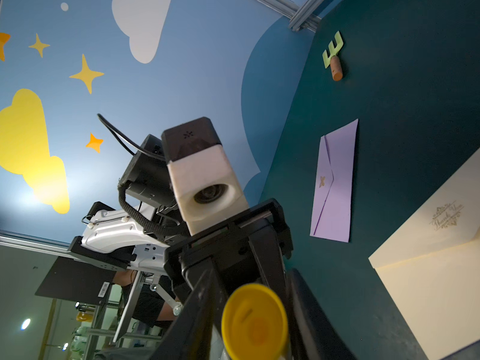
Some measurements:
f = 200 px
1. After turning the picture upside down, would the cream envelope at pixel <459, 290> end up nearer the top edge than the purple envelope at pixel <333, 183>?
Yes.
2. If objects in the photo were listed from top to bottom, which of the cream envelope at pixel <459, 290> or the purple envelope at pixel <333, 183> would come later?
The cream envelope.
3. Loading items starting from the right side of the image, is the cream envelope at pixel <459, 290> loaded before or after the purple envelope at pixel <333, 183>?
Before.
4. Pushing the cream envelope at pixel <459, 290> over toward the purple envelope at pixel <333, 183>: right or left, camera view?
Left.
